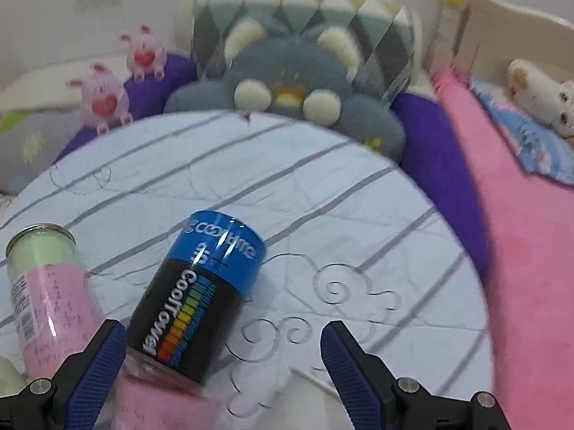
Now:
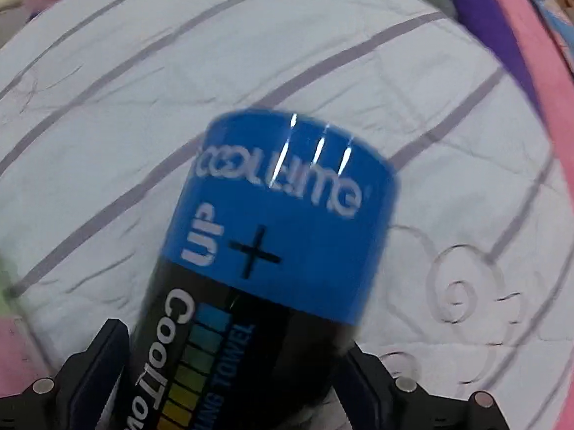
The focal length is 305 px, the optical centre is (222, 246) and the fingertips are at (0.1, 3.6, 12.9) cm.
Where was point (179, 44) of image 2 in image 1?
[190, 169]
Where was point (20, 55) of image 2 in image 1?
[97, 156]
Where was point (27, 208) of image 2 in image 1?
[99, 237]
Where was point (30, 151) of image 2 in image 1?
[104, 210]
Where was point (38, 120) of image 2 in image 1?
[111, 195]
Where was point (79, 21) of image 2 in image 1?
[137, 146]
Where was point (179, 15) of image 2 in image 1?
[192, 153]
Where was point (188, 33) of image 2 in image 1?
[196, 163]
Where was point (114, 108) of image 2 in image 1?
[155, 197]
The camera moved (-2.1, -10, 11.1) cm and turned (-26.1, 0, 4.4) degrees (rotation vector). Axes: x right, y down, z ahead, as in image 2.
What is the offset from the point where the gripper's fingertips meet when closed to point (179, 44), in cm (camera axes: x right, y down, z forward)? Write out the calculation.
Same point in image 1: (190, 169)
Lens distortion: too large to triangulate
Depth by eye ≈ 13.7 cm
Right of the camera ≈ -2.3 cm
Down from the camera ≈ -10.9 cm
Offset = (right, down, depth) - fingertips = (-2.3, -10.9, 13.7) - (0.1, 3.6, 12.9) = (-2.4, -14.5, 0.8) cm
Between the fingers? no
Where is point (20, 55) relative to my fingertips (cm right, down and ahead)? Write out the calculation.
Same point in image 1: (97, 156)
Lens distortion: too large to triangulate
Depth by eye ≈ 15.1 cm
Right of the camera ≈ -14.6 cm
Down from the camera ≈ -13.8 cm
Offset = (right, down, depth) - fingertips = (-14.6, -13.8, 15.1) - (0.1, 3.6, 12.9) = (-14.7, -17.4, 2.2) cm
Between the fingers? no
